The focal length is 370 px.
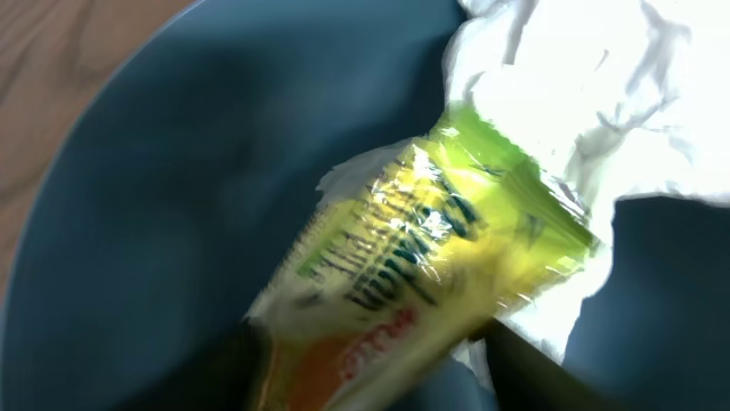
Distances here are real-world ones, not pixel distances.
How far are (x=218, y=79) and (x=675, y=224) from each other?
15.0 centimetres

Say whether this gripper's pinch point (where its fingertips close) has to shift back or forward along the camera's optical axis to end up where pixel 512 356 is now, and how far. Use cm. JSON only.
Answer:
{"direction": "back", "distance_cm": 2.4}

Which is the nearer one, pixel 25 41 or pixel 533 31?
pixel 533 31

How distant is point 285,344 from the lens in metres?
0.085

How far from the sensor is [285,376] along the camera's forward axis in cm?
8.5

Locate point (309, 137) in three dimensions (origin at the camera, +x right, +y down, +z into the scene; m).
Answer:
(-0.023, -0.027, 0.148)

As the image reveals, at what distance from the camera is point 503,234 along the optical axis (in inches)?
3.15

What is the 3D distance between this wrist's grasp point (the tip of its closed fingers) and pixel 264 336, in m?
0.025

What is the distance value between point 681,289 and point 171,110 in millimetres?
167

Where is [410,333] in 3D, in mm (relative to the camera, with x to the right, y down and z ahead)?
(9, 27, 80)

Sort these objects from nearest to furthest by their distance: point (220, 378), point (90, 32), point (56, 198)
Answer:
1. point (220, 378)
2. point (56, 198)
3. point (90, 32)

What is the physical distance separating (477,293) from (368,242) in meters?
0.026

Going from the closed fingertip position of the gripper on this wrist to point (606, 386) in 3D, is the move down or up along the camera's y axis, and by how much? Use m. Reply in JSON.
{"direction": "down", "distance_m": 0.019}

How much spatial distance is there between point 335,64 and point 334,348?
99mm

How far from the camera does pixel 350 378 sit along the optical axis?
0.082 meters

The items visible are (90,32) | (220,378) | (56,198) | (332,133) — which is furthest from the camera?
(90,32)

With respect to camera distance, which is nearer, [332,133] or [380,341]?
[380,341]

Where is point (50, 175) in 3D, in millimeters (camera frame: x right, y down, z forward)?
(-97, -9, 112)

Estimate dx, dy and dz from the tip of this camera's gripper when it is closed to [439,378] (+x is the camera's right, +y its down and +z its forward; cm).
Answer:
(2.5, 2.5, 3.0)

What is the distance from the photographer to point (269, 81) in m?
0.138

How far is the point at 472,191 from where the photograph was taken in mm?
81

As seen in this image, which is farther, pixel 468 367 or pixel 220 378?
pixel 468 367

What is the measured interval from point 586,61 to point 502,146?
1.10 inches

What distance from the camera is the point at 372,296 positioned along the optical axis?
8.1 centimetres

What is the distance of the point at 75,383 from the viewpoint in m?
0.109

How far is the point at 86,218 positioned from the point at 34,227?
0.013 meters

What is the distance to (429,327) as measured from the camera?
0.079 m
